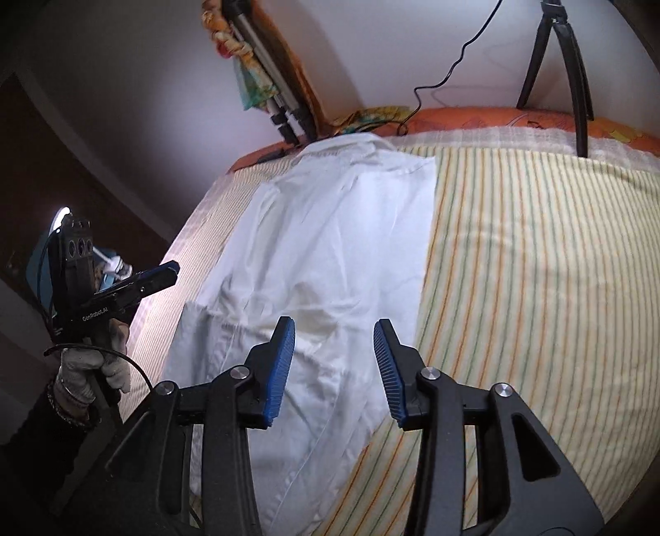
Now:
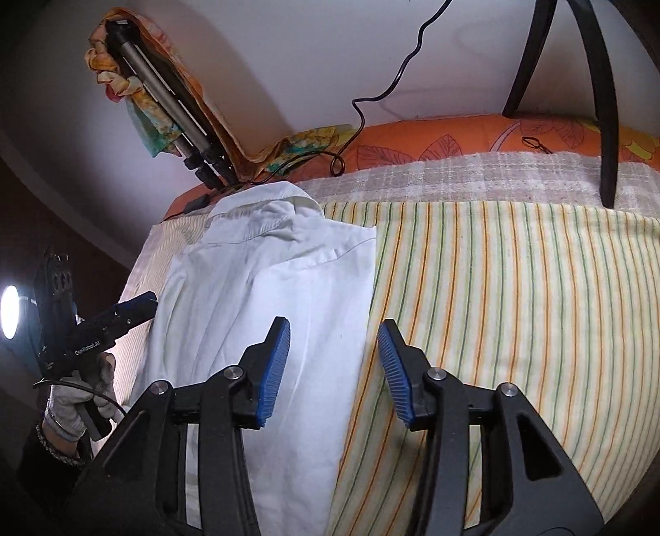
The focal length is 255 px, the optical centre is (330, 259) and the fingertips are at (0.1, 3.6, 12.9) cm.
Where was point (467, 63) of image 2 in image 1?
[492, 71]
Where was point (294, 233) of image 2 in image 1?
[379, 159]
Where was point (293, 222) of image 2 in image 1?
[378, 153]
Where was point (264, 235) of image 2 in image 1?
[353, 163]
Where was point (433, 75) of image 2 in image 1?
[470, 78]
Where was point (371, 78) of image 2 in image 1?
[427, 75]
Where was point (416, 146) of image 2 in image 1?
[456, 122]
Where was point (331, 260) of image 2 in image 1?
[406, 174]
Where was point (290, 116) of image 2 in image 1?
[364, 95]
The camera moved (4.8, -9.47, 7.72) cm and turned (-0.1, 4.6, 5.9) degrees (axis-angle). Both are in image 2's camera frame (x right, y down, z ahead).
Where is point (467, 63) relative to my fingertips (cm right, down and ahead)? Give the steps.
Match in image 1: (492, 71)
Lens distortion: too large to triangulate
Depth by eye ≈ 15.0 cm
Right of the camera ≈ 12.2 cm
Down from the camera ≈ -17.4 cm
Offset = (right, down, depth) - fingertips = (12.2, -17.4, 15.0) - (0.1, 3.6, 12.9) = (12.1, -21.0, 2.1) cm
Between the fingers? no
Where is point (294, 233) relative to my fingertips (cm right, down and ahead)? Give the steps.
Match in image 1: (379, 159)
Lens distortion: too large to triangulate
Depth by eye ≈ 19.2 cm
Right of the camera = (x - centre x) · depth / focal length = (294 - 330) · 19.2 / 255 = -2.7 cm
Down from the camera = (y - centre y) · depth / focal length = (233 - 259) · 19.2 / 255 = -2.0 cm
Offset = (right, down, depth) - fingertips = (-2.7, -2.0, 19.2) - (0.1, 3.6, 12.9) = (-2.8, -5.6, 6.3) cm
Between the fingers? no
